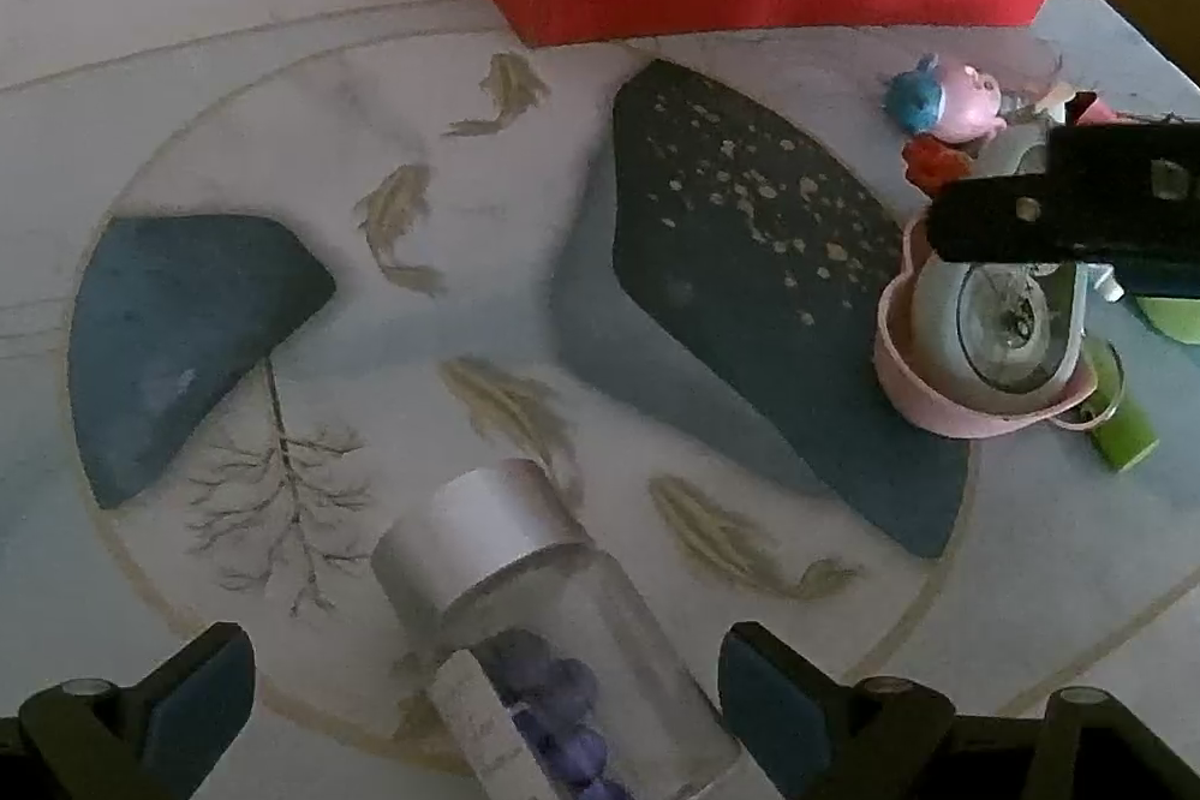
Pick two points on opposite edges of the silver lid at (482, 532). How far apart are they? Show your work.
Actual span ≈ 3.3 cm
Opposite edges: (383, 589), (557, 491)
Apparent span = √((557 - 383)² + (589 - 491)²) = 200 px
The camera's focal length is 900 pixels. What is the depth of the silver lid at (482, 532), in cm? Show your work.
Depth = focal length · actual span / apparent span = 900 · 3.3 / 200 = 14.8 cm
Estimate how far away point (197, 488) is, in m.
0.196
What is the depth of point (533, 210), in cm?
25.2
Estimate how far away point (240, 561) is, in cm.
18.7
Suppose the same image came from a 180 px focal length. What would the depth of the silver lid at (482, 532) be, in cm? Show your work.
Depth = focal length · actual span / apparent span = 180 · 3.3 / 200 = 3.0 cm
